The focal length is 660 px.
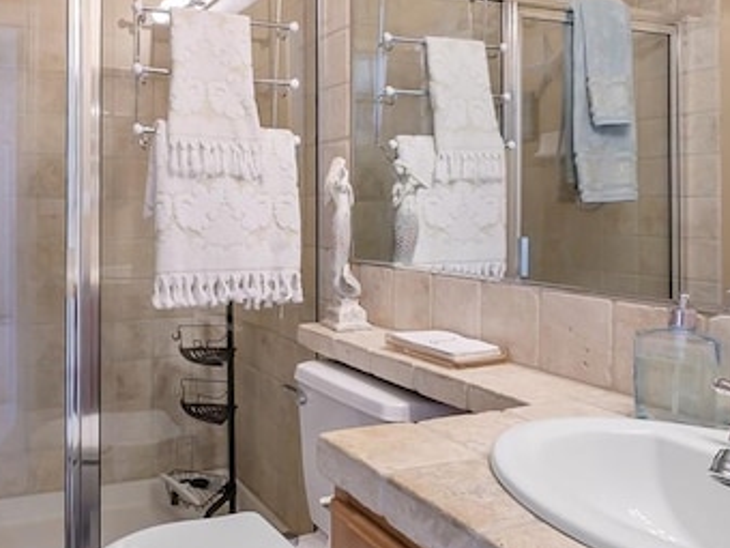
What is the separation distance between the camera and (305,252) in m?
2.09

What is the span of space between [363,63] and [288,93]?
29 cm

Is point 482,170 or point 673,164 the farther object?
point 482,170

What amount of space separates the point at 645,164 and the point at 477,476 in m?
0.65

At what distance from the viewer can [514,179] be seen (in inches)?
57.6

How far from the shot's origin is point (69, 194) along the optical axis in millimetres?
1678

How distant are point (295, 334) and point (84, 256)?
0.70m

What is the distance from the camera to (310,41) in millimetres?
2009

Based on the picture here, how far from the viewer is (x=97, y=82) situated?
5.42ft

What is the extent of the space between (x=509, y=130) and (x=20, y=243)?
61.2 inches

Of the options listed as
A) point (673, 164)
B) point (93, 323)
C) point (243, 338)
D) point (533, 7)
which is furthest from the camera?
point (243, 338)

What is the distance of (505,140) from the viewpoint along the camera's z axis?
1476 millimetres

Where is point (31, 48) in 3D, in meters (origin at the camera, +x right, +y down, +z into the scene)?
(-1.01, -0.69, 1.81)

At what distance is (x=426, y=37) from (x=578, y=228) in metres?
0.65

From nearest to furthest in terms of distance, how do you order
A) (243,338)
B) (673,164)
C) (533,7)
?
(673,164)
(533,7)
(243,338)

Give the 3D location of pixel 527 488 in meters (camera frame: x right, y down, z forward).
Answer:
(0.15, 0.21, 0.71)

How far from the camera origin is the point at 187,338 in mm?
2212

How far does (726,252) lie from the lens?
1.06 metres

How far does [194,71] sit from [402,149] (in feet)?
1.90

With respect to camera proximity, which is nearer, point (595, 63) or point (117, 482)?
point (595, 63)

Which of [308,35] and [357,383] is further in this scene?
[308,35]

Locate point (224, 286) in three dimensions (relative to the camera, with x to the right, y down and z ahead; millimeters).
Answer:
(-371, 33, 1691)

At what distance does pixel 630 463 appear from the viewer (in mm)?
903
